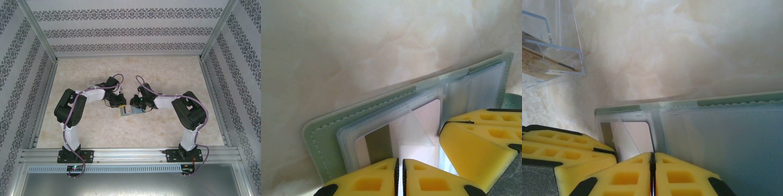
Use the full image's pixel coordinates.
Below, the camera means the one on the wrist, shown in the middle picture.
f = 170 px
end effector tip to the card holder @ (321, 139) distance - 1.7 inches.
